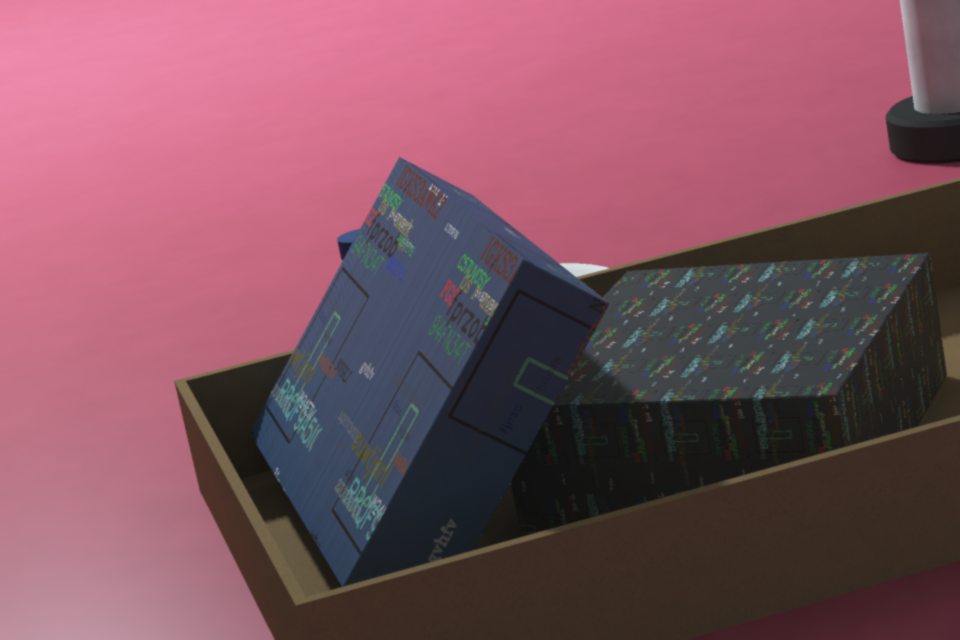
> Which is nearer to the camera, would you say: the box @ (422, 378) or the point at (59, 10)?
the box @ (422, 378)
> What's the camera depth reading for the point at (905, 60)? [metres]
2.37 metres
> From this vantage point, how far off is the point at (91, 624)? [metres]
1.45 metres
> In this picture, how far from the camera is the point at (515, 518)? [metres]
1.48 metres
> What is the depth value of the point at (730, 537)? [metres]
1.28 metres
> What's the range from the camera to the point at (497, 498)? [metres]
1.35 metres
